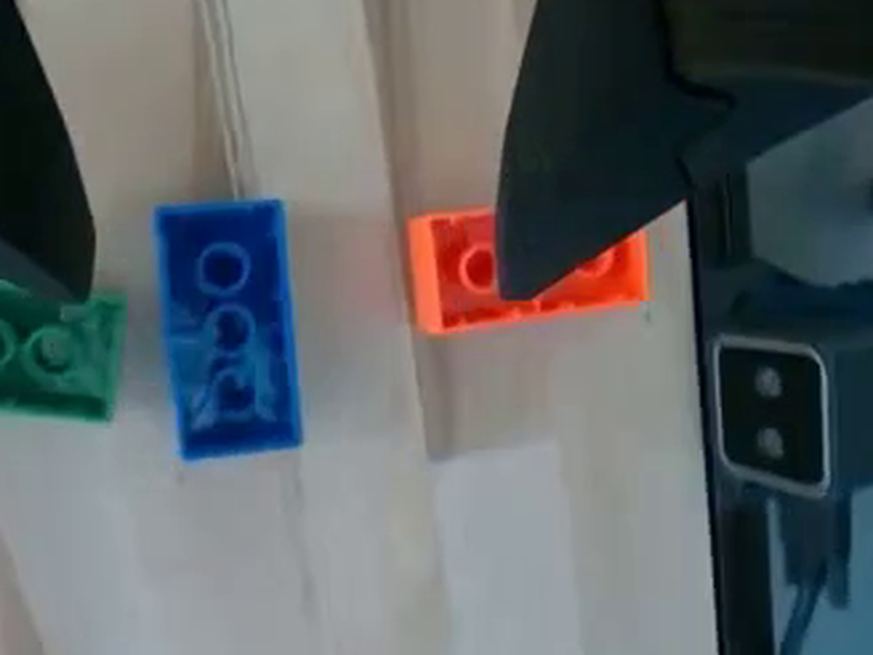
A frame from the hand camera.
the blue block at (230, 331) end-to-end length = 6 cm
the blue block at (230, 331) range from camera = 22 cm
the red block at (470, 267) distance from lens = 24 cm
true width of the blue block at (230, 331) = 3 cm
